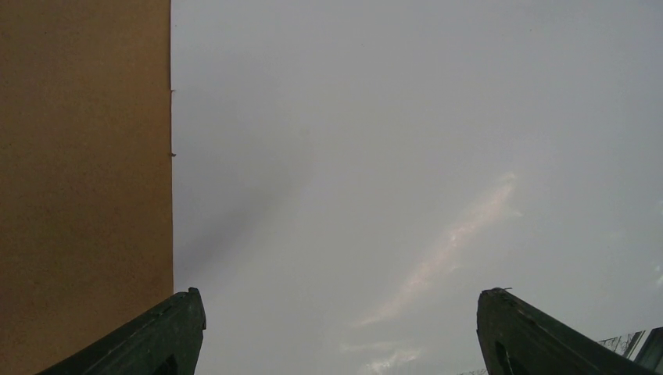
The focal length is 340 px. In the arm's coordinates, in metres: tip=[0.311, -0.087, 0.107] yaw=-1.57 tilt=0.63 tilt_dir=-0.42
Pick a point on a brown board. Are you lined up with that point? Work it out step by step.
Brown board: at (86, 195)
Going straight down, the gripper lands at: (291, 271)
Offset right in the picture ≈ -0.101 m
Offset up in the picture ≈ 0.040 m
Picture right, in the arm's axes = (cos(yaw), sin(yaw)) = (cos(-1.57), sin(-1.57)) = (0.001, -1.000)
Picture up, in the arm's axes = (-sin(yaw), cos(yaw)) = (1.000, 0.001)
Move = offset right × picture right + offset up × picture up = -0.101 × (0.001, -1.000) + 0.040 × (1.000, 0.001) = (0.040, 0.101) m
New position = tip + move = (0.311, -0.087) + (0.040, 0.101) = (0.351, 0.014) m
Distance to move = √(0.040² + 0.101²) = 0.109 m
Lined up (within 0.02 m)? 0.109 ≥ 0.02, so no
